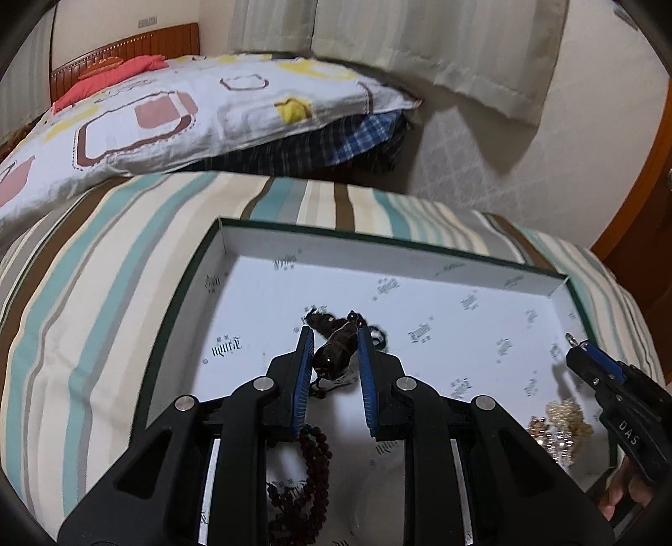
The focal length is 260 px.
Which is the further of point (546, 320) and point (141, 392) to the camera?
point (546, 320)

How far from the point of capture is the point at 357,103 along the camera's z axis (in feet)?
1.83

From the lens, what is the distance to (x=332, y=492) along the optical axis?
0.10 meters

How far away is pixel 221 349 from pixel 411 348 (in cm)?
11.9

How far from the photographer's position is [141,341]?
5.00 inches

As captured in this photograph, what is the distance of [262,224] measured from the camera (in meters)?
0.17

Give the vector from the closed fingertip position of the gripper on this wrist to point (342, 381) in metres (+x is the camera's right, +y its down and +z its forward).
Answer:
(0.004, 0.026, 0.002)

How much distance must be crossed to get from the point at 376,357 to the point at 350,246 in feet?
0.32

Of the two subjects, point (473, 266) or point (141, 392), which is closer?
point (141, 392)

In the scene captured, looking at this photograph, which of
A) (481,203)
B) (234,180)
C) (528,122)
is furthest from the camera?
(481,203)

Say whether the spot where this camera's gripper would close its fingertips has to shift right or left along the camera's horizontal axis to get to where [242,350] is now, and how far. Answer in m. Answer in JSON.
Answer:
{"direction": "left", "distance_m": 0.055}

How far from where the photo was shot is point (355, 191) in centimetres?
30.0

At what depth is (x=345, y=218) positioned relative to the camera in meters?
0.23

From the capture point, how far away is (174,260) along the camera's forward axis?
0.566 feet

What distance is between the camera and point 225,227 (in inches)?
6.49

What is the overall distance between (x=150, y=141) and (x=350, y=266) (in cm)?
40.9

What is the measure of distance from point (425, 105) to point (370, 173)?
37.9 cm

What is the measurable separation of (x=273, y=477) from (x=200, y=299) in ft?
0.37

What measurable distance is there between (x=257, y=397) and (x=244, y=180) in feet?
0.91

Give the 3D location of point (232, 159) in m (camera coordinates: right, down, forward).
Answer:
(-0.199, -0.212, 0.434)

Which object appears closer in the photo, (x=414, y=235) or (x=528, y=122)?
(x=414, y=235)

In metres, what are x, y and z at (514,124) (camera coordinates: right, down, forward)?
(0.508, -0.416, 0.512)

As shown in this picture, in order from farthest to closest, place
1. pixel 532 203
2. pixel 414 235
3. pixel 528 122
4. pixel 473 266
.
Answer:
pixel 532 203
pixel 528 122
pixel 414 235
pixel 473 266

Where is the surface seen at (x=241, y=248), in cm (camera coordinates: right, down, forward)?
(-6.9, -1.6, 17.8)

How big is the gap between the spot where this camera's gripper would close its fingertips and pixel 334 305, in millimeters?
42

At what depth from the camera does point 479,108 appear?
1.849 ft

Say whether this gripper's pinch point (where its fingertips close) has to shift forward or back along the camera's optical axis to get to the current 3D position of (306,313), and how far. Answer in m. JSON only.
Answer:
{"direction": "forward", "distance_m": 0.033}
